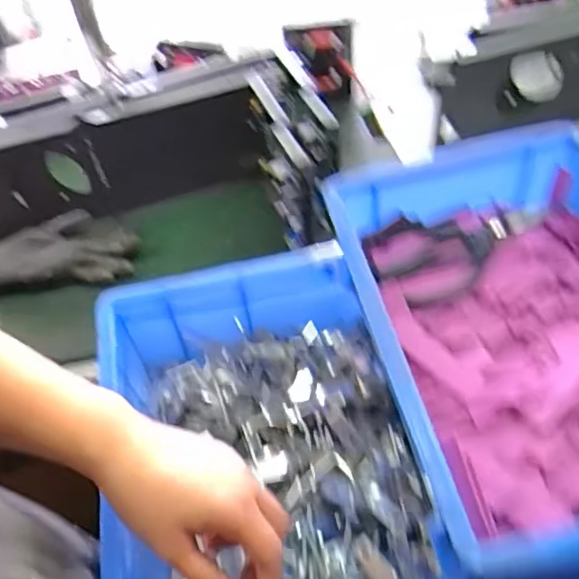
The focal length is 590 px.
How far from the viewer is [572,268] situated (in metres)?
0.439

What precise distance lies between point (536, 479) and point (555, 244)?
0.622 ft

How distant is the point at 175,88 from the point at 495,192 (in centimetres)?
39.4

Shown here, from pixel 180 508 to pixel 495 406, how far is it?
0.199m

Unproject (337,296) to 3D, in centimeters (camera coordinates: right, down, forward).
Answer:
(4.2, 0.6, 53.1)

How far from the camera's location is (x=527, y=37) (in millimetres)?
747

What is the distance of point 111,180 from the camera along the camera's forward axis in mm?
756

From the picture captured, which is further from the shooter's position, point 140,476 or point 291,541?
point 291,541

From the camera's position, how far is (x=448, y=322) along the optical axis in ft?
1.355

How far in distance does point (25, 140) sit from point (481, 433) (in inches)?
21.95

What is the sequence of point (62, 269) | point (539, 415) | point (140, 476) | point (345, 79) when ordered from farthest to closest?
point (345, 79)
point (62, 269)
point (539, 415)
point (140, 476)

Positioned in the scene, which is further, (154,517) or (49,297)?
(49,297)

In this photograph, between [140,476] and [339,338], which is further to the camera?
[339,338]

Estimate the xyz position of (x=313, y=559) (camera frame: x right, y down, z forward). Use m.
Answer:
(0.019, 0.219, 0.473)

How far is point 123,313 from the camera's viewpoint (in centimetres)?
51.4

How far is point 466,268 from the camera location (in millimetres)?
447

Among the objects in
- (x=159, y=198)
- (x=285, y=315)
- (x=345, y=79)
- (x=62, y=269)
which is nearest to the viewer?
(x=285, y=315)

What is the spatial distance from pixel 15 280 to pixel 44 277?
0.111 ft

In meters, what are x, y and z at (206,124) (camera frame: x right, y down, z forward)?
(-0.098, -0.195, 0.712)

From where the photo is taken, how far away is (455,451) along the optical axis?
0.361 metres

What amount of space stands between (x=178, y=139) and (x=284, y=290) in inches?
11.93

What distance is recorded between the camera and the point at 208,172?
780mm

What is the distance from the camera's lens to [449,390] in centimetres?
38.4
